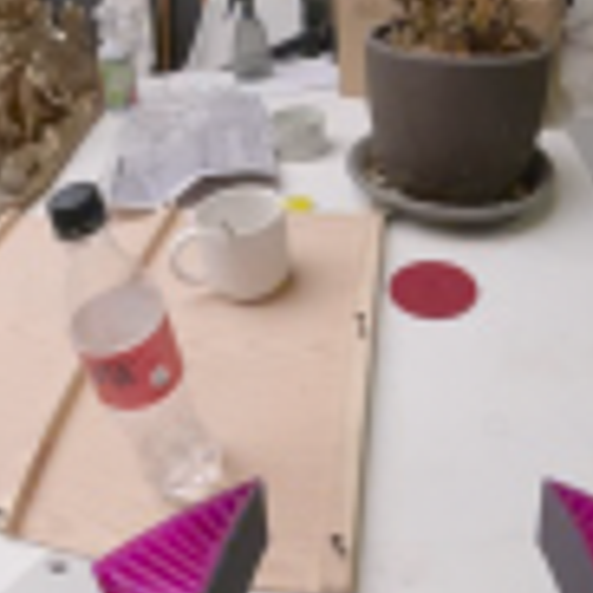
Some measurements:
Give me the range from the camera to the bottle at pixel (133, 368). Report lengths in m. 0.312 m
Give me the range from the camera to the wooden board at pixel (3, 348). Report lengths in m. 0.566 m
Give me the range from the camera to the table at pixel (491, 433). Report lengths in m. 0.425 m
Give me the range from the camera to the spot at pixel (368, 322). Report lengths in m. 0.512 m
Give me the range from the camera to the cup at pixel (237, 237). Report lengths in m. 0.518 m
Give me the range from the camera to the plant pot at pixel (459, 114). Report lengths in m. 0.567 m
